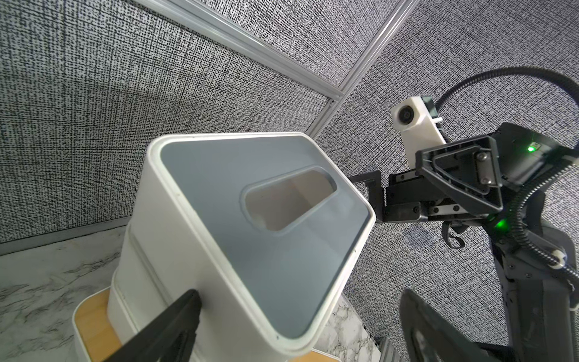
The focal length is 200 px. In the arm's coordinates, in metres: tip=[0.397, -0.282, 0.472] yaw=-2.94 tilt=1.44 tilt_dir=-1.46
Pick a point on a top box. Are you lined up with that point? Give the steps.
Top box: at (250, 235)
Spot straight below the gripper: (290, 303)
Gap right in the picture: about -0.028 m
Gap up in the picture: about 0.025 m
Picture right, in the arm's axes = (cos(yaw), sin(yaw)) = (cos(-2.94), sin(-2.94)) = (-0.980, -0.200)
Picture up, in the arm's axes = (-sin(yaw), cos(yaw)) = (0.200, -0.980)
Move = gap right * picture right + gap up * picture up = -0.028 * (-0.980, -0.200) + 0.025 * (0.200, -0.980) = (0.032, -0.019) m
New position = tip + move = (0.397, -0.282) + (0.032, -0.019) = (0.429, -0.301) m
Length of the move = sqrt(0.032^2 + (-0.019)^2) = 0.037 m
Lined up (within 0.02 m)? 0.037 >= 0.02, so no
